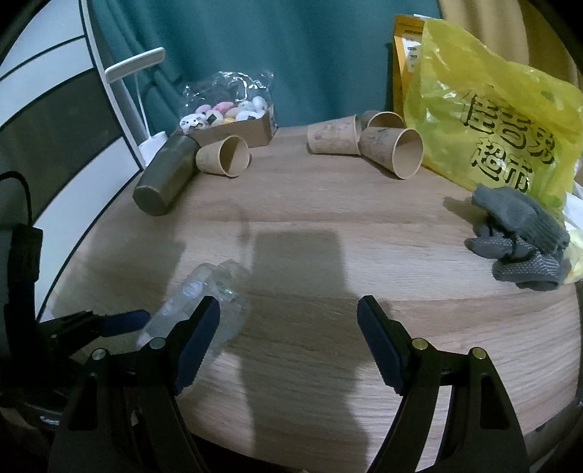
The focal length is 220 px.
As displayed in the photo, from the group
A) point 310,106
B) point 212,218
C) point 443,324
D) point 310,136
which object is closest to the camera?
point 443,324

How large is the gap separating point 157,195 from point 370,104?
18.53 inches

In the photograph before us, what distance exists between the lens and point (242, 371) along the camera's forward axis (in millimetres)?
147

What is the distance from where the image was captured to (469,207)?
22.7 cm

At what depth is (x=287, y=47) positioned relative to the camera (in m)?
0.362

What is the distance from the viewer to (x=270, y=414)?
0.399 feet

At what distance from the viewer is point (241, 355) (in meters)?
0.156

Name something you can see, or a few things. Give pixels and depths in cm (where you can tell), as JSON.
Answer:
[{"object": "dark cylinder", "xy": [164, 178], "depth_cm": 29.3}, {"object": "yellow bag", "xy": [491, 120]}]

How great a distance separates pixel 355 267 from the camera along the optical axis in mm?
213

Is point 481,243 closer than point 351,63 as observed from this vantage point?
Yes

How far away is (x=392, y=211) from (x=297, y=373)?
0.225 meters

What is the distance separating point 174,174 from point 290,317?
0.927 ft

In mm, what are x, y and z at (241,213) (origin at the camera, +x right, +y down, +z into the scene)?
(-64, -31, 279)

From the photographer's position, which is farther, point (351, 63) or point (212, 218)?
point (351, 63)

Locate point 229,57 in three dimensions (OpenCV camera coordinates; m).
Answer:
(-0.141, -0.412, 0.371)

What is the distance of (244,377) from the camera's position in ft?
0.470

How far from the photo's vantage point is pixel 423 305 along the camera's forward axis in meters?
0.175

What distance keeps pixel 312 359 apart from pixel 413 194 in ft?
0.846
